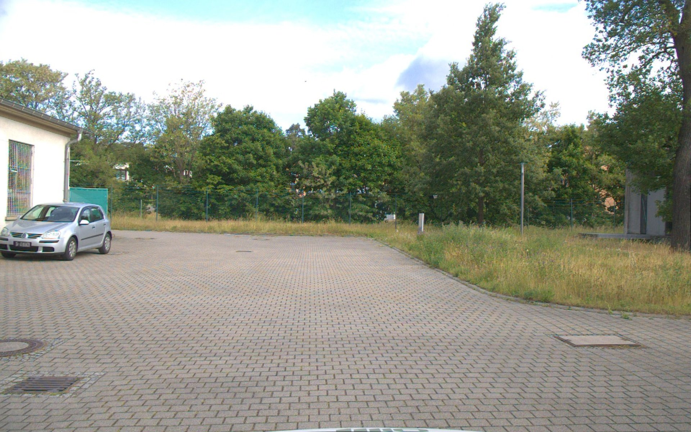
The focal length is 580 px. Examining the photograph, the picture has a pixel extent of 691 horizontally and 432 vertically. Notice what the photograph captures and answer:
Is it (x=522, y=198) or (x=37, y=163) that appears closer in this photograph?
(x=37, y=163)

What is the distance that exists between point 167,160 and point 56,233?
34.7 metres

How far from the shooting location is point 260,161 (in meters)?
49.1

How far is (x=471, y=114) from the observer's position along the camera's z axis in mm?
35549

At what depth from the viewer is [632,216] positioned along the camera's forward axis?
110 ft

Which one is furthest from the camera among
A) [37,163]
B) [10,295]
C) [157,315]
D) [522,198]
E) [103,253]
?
[522,198]

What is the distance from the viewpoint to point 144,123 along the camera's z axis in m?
52.7

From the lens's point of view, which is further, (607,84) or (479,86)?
(479,86)

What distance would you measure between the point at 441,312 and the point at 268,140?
43.0 metres

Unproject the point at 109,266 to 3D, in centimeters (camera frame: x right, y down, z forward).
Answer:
(-569, 122, 1372)

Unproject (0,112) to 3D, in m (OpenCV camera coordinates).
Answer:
(-10.26, -2.78, 16.99)

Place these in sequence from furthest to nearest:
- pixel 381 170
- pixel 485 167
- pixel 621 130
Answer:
1. pixel 381 170
2. pixel 485 167
3. pixel 621 130

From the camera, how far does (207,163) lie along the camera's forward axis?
4871 cm

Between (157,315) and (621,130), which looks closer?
(157,315)

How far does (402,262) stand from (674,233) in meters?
9.82

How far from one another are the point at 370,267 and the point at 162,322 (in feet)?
24.9

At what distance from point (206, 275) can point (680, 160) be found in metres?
15.9

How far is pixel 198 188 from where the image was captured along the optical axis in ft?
156

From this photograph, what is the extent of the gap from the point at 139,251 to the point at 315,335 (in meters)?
13.3

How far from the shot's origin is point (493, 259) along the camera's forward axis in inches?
496

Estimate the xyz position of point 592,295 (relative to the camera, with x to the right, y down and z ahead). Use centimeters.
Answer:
(392, 128, 944)

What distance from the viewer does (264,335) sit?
24.1 feet

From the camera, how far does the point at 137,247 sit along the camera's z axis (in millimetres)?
20328
